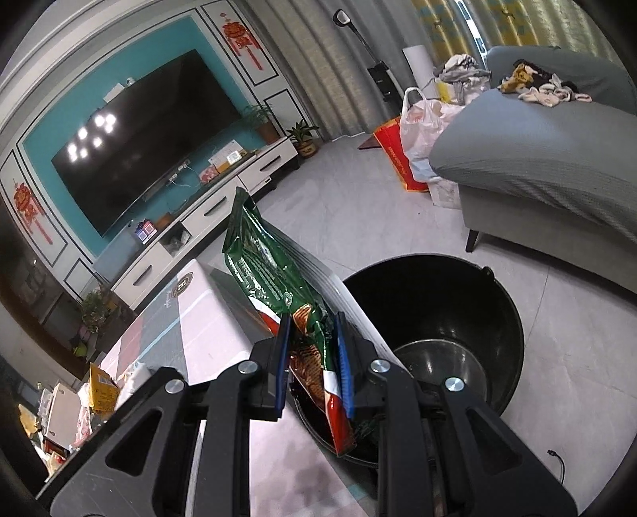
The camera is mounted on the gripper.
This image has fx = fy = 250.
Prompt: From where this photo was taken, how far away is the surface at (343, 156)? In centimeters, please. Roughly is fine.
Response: 192 centimeters

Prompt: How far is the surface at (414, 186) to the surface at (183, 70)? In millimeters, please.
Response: 2196 millimeters

